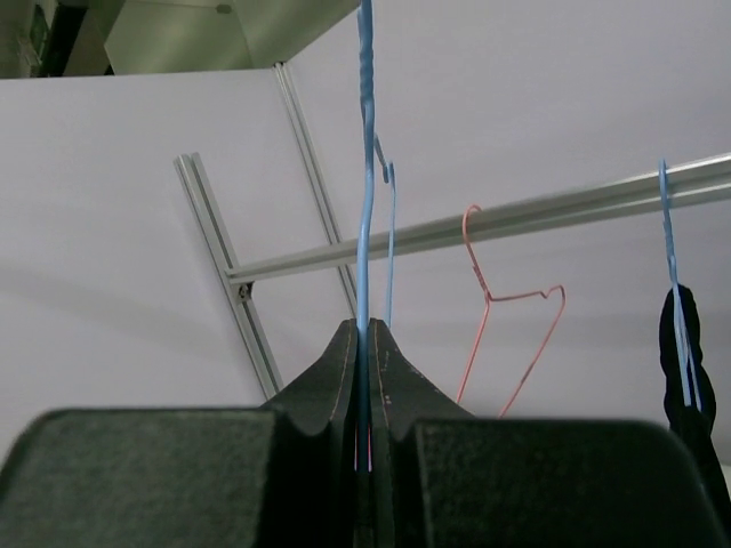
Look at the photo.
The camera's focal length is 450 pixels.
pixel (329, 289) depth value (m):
1.172
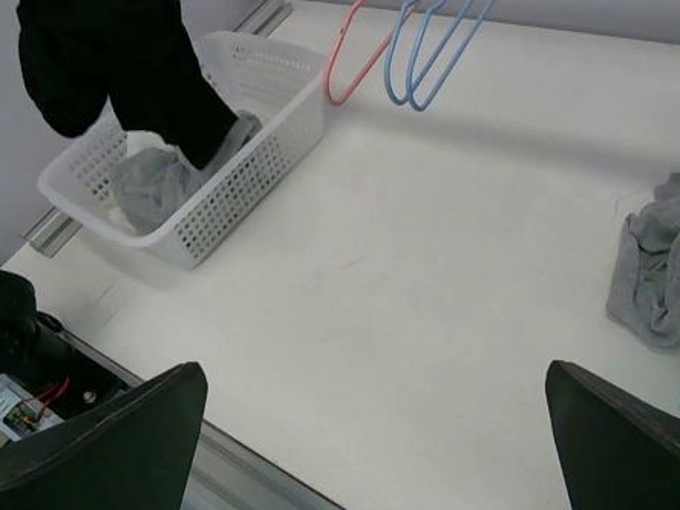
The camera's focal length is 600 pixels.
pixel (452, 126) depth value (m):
0.794
